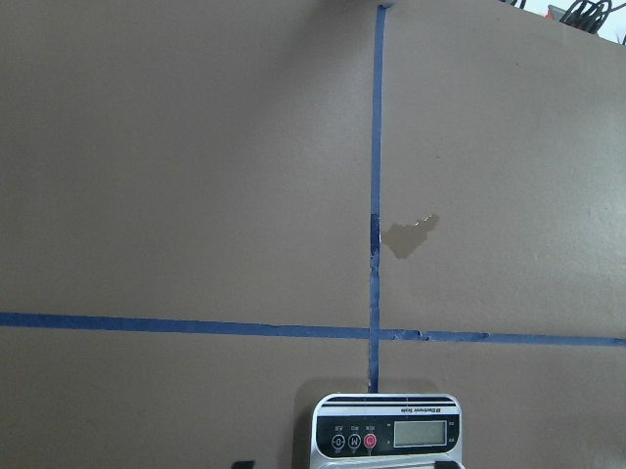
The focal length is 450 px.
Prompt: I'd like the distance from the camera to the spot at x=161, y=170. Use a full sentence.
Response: The range from the camera to the spot at x=161, y=170 is 37.8 cm.

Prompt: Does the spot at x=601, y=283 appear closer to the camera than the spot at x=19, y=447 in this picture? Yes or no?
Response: No.

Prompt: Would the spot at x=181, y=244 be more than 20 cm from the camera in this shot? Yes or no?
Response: Yes.

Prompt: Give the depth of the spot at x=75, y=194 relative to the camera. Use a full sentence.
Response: From where the picture was taken, the spot at x=75, y=194 is about 35.2 cm away.

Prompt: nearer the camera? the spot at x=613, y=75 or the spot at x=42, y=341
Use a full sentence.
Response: Of the spot at x=613, y=75 and the spot at x=42, y=341, the lower depth value goes to the spot at x=42, y=341.

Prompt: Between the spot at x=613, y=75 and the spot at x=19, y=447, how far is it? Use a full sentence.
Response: From the spot at x=19, y=447 to the spot at x=613, y=75 it is 76.3 cm.

